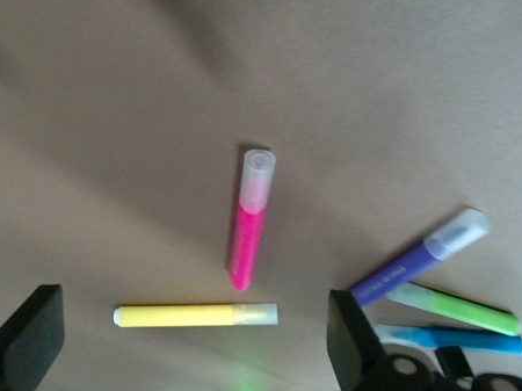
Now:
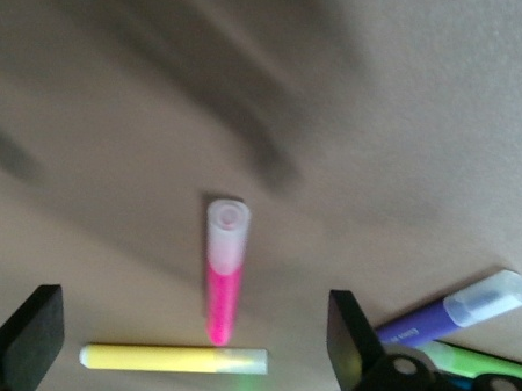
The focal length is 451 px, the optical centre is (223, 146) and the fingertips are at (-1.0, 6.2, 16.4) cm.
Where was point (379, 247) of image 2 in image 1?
[374, 190]
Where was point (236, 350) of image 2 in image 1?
[250, 306]
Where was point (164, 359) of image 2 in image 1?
[188, 315]
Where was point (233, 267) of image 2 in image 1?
[258, 218]
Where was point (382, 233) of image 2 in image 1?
[375, 177]
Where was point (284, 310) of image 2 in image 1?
[294, 260]
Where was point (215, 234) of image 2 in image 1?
[247, 186]
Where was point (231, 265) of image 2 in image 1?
[257, 216]
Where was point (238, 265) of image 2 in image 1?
[262, 215]
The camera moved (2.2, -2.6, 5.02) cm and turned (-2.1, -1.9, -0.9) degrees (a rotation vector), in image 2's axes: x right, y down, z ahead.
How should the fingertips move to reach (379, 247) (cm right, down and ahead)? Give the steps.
Match in image 1: (374, 190)
Lens distortion: small
Without the rotation = (374, 190) rotated by (2.1, 1.9, 0.9) degrees = (390, 176)
Parallax in y = 176 - 247 = -71 px
Pixels from centre = 176 - 146 = 30 px
Depth = (focal length · move down - pixels from centre · move ahead) / parallax = (451 · (-2.6) - 30 · 5.02) / (-71) = (-1172.6 - 150.6) / (-71) = -1323.2 / (-71) = 18.6 cm
Right of the camera = (x - centre x) · depth / focal length = (379 - 223) · 18.6 / 451 = 6.4 cm
Down from the camera = (y - centre y) · depth / focal length = (247 - 146) · 18.6 / 451 = 4.2 cm
From the fingertips = (right, down, depth) - fingertips = (6.4, 4.2, 18.6) - (-1.0, 6.2, 16.4) = (7.4, -2.0, 2.2) cm
Between the fingers? no
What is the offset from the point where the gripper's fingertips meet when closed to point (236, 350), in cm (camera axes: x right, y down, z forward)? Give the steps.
Match in image 1: (250, 306)
Lens distortion: small
Without the rotation = (250, 306) rotated by (2.1, 1.9, 0.9) degrees = (262, 288)
Parallax in y = 288 - 350 = -62 px
Pixels from centre = 288 - 146 = 142 px
Depth = (focal length · move down - pixels from centre · move ahead) / parallax = (451 · (-2.6) - 142 · 5.02) / (-62) = (-1172.6 - 712.84) / (-62) = -1885.44 / (-62) = 30.4 cm
Right of the camera = (x - centre x) · depth / focal length = (236 - 223) · 30.4 / 451 = 0.9 cm
Down from the camera = (y - centre y) · depth / focal length = (350 - 146) · 30.4 / 451 = 13.8 cm
From the fingertips = (right, down, depth) - fingertips = (0.9, 13.8, 30.4) - (-1.0, 6.2, 16.4) = (1.9, 7.6, 14.0) cm
Between the fingers? no
